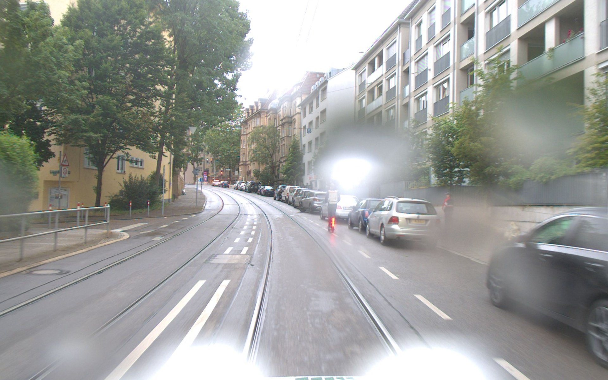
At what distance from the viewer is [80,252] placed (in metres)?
12.1

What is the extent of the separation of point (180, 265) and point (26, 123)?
22655 millimetres

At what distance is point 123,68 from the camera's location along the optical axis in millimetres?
31974

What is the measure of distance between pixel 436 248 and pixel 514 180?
15.5 ft

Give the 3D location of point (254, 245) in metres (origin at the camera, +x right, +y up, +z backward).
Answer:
(-1.59, -1.61, -14.74)

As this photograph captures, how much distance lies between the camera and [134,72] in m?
33.1

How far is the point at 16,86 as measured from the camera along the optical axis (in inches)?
869

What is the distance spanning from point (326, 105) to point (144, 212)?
3768 cm

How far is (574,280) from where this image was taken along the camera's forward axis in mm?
5508

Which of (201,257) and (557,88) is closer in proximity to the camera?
(201,257)

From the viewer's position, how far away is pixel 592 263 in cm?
529

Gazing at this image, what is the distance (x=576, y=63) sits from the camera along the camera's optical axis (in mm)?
20522

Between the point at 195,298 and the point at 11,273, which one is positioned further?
the point at 11,273

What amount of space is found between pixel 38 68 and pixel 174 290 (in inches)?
749

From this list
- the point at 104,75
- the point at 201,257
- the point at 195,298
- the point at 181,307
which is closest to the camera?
the point at 181,307

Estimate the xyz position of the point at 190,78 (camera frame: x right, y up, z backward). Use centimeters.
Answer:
(-1011, 885, -4363)

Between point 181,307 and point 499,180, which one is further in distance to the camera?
point 499,180

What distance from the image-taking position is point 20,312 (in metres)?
6.26

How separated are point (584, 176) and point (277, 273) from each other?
33.2 ft

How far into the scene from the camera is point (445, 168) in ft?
75.5

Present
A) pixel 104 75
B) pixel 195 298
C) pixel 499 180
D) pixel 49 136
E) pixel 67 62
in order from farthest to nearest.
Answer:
pixel 49 136, pixel 104 75, pixel 67 62, pixel 499 180, pixel 195 298

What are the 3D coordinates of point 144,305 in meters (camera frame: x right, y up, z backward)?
(-2.18, -1.50, -6.76)

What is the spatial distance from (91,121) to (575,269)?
27.8m
